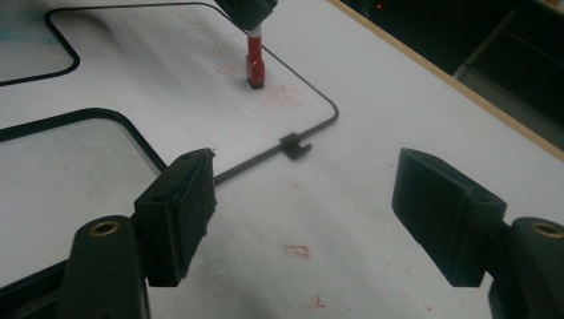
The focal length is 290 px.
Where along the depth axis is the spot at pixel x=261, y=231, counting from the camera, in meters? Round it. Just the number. 0.16
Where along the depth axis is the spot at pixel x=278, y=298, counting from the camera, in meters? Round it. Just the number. 0.14
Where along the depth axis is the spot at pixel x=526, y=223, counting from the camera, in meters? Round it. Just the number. 0.06
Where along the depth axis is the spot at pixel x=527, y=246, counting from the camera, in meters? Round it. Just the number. 0.06
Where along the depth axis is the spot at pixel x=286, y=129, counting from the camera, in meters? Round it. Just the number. 0.22
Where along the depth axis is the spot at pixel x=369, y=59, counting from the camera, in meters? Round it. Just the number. 0.36
